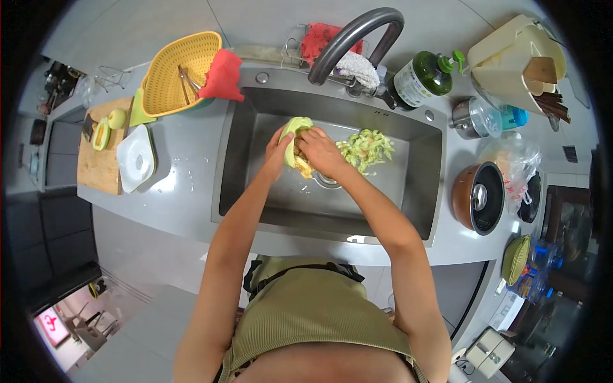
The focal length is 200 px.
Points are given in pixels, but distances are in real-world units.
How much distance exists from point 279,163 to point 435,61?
43.2 centimetres

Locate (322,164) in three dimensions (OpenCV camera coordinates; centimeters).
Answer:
(3.8, -6.3, 42.4)

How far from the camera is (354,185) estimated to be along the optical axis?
1.271ft

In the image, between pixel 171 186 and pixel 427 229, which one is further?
pixel 427 229

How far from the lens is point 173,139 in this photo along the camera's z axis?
1.527 feet

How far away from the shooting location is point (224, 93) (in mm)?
387

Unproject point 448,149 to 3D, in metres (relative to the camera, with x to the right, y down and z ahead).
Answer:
(0.466, -0.141, 0.500)

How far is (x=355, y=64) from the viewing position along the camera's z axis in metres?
0.311

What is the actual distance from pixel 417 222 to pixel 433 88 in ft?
1.452

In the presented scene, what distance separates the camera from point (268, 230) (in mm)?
512

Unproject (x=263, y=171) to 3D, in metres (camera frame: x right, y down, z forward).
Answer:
(-0.091, -0.048, 0.419)

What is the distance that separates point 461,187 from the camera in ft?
1.450

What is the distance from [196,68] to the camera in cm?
43.6

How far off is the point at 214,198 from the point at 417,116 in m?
0.636

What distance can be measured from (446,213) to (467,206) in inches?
4.09

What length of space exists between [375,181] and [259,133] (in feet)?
1.661

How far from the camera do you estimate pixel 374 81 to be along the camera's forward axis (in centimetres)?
32.5

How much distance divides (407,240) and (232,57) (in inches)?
21.15

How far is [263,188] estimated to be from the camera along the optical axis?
417mm
